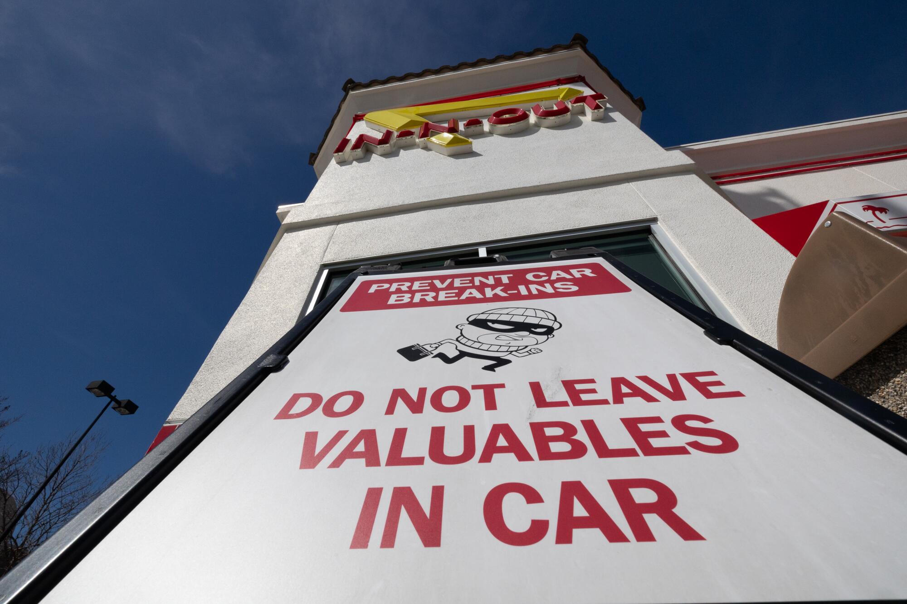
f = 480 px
(1) Please tell me how long the window frame at pixel <546, 237> is. I need it in centimetres. A rough figure will do. Tell me briefly.
Solution: 286 cm.
(2) Camera-to-white stucco tower at pixel <494, 194> range in centimetres? A rough figure will do. Tell me briefly.
Solution: Depth: 439 cm.
(3) Straight-line distance, the white stucco tower at pixel <494, 194> to the window frame at pixel <546, 237> in centimetres? A rough figure will do. Tell me briefly.
Solution: Looks like 74 cm.
